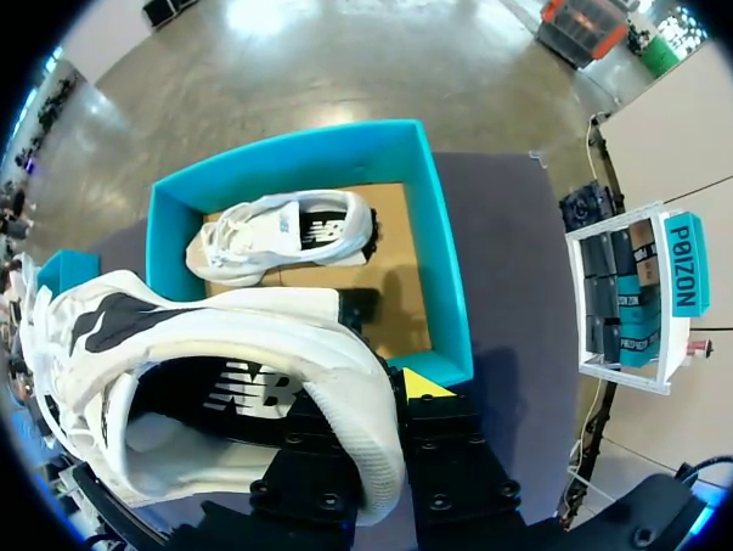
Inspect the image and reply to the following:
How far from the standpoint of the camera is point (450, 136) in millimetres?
1268

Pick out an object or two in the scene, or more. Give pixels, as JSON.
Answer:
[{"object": "white shoe", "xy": [225, 330]}]

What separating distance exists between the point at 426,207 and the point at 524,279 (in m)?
0.24

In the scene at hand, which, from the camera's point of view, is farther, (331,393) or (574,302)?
(574,302)

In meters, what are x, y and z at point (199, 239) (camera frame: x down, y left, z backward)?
(-0.052, 0.243, -0.313)

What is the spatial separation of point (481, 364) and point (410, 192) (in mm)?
293

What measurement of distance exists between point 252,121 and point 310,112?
37.4 cm

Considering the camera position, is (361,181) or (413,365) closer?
(413,365)

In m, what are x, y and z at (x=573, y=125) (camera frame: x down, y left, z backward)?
(-1.264, -1.683, -1.323)

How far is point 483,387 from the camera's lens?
365 millimetres

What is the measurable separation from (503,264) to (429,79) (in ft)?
5.26

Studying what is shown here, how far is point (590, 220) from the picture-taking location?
0.97 metres

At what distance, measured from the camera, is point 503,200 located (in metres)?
0.40

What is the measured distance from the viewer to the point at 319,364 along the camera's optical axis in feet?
0.25

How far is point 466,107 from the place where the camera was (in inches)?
50.97

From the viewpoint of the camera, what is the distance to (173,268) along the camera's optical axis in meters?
0.29

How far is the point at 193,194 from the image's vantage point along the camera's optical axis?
30.7cm
